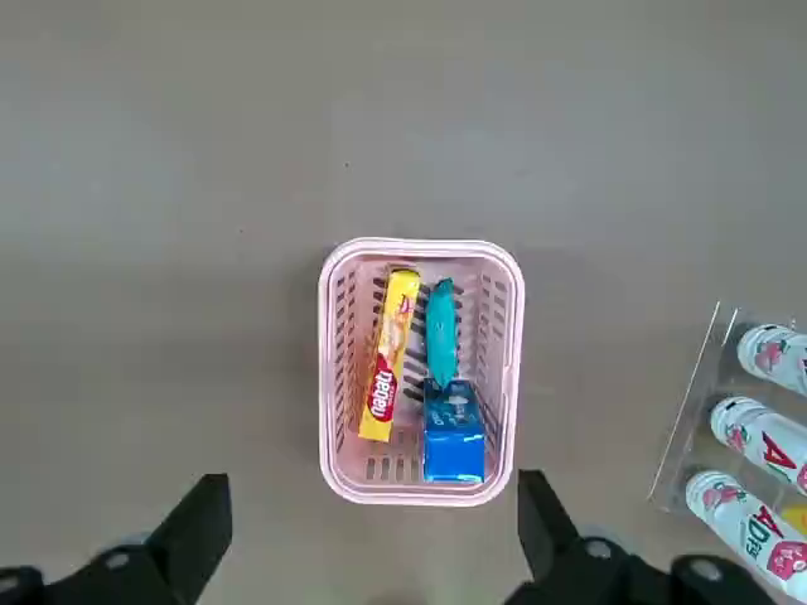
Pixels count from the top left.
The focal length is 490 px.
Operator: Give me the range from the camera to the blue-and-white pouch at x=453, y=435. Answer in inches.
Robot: 18.9 inches or so.
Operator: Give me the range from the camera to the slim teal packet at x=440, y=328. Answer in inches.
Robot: 23.2 inches or so.
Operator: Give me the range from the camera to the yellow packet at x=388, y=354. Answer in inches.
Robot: 21.3 inches or so.
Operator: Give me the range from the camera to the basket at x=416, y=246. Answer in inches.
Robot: 18.3 inches or so.
